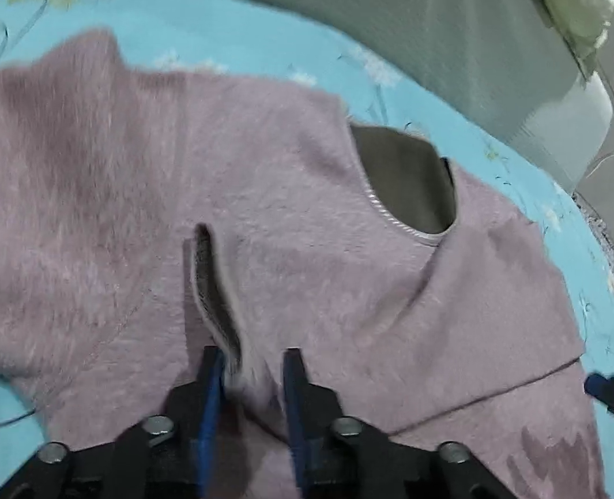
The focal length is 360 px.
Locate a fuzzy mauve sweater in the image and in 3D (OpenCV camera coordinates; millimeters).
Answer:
(86, 202), at (-93, -22, 130)

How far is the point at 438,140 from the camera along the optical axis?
392 mm

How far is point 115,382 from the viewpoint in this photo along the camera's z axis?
10.6cm

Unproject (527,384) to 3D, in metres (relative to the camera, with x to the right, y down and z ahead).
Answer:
(0.204, 0.115, 0.259)

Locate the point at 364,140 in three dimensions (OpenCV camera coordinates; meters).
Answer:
(0.047, -0.086, 0.271)

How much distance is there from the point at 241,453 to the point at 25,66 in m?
0.23

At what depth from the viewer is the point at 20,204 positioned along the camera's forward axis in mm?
113

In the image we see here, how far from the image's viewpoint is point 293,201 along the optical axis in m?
0.21

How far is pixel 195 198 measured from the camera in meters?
0.17

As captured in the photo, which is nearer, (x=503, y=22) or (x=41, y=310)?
(x=41, y=310)

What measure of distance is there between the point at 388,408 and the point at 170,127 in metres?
0.19

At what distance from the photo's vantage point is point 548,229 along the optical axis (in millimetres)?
470

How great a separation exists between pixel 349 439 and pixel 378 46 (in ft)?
1.42

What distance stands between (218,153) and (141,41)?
0.12m

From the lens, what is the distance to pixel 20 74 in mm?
129

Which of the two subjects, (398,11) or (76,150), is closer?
(76,150)

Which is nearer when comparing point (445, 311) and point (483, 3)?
point (445, 311)

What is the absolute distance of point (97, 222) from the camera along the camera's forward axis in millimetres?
131
